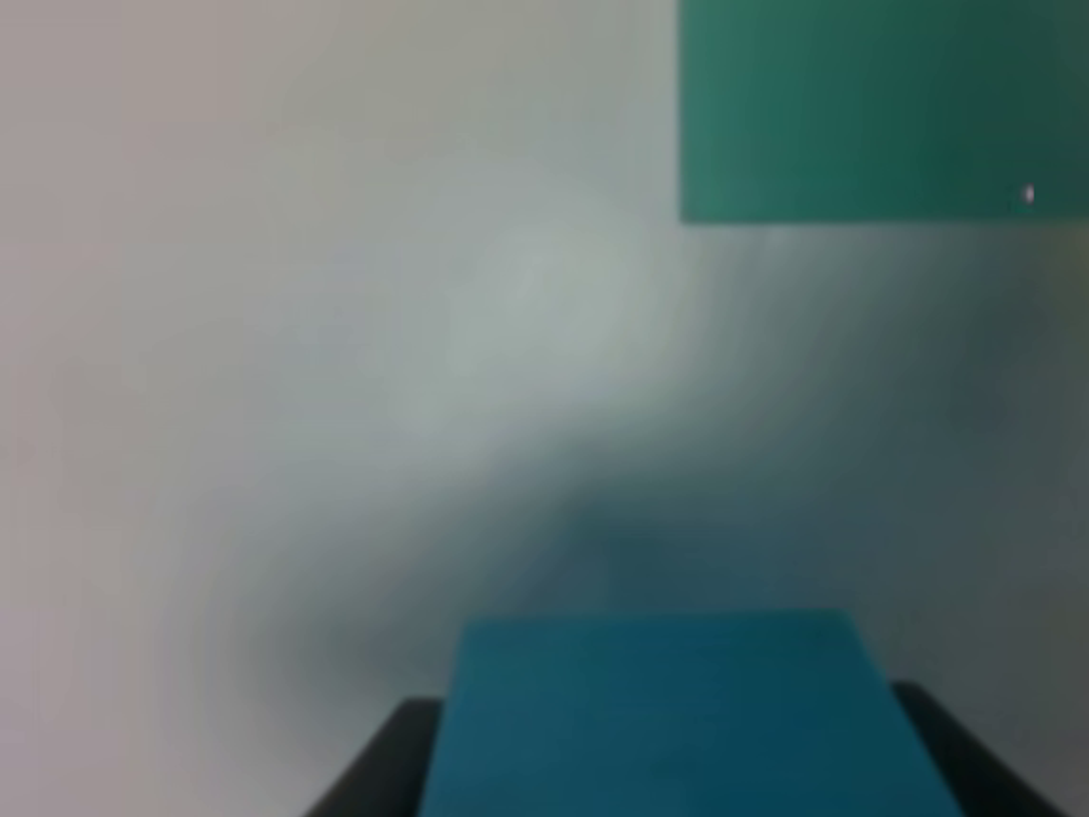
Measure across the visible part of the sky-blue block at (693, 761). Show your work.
True size: about 4.2 cm
Endpoints: (434, 761), (930, 761)
Size in pixels = 930 - 434 = 496 px
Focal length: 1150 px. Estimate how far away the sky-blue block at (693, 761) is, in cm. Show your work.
Depth = focal length * true size / size in pixels = 1150 * 4.2 / 496 = 9.7 cm
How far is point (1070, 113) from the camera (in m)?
0.13
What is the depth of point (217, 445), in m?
0.15
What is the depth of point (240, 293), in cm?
14.7
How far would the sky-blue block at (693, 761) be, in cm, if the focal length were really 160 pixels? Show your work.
Depth = focal length * true size / size in pixels = 160 * 4.2 / 496 = 1.4 cm
